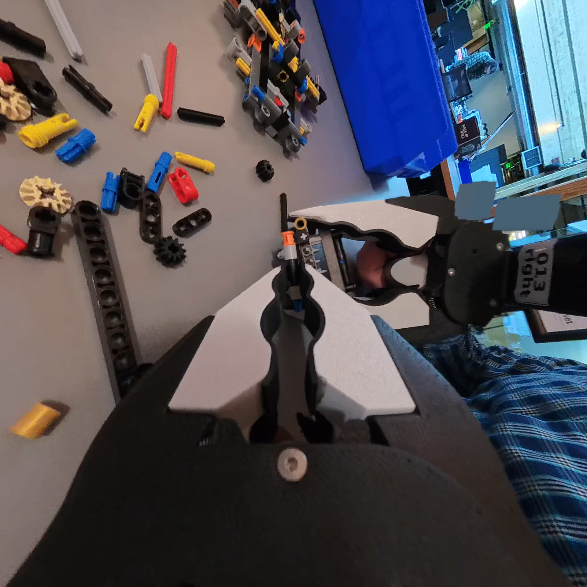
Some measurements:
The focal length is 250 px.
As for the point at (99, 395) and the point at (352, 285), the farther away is the point at (352, 285).
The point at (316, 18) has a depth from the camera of 32 centimeters.
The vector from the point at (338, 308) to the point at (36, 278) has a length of 11 centimeters.
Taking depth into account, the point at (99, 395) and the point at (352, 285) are 14 centimeters apart.
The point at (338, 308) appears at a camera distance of 10 centimeters.
